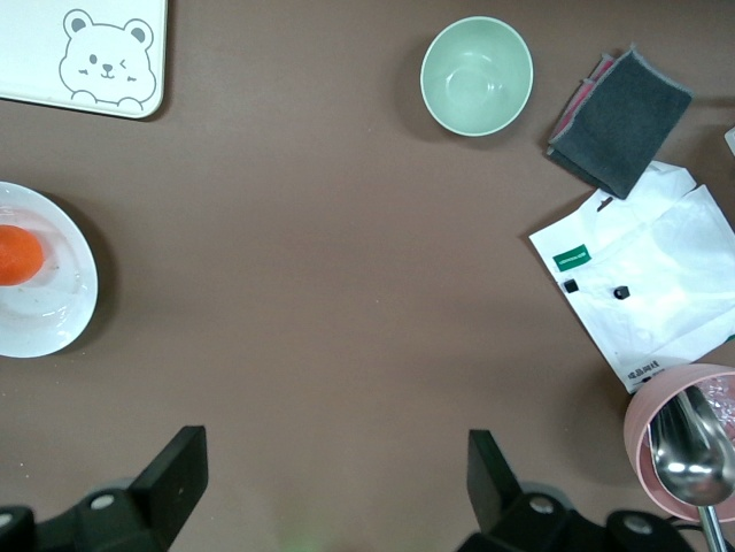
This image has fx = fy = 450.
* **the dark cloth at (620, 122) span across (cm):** 12.1
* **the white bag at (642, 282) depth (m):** 0.569
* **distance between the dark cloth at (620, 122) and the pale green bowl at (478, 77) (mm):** 177
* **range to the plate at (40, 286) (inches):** 23.0
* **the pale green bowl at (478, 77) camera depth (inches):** 20.3
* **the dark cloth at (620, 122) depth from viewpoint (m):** 0.521
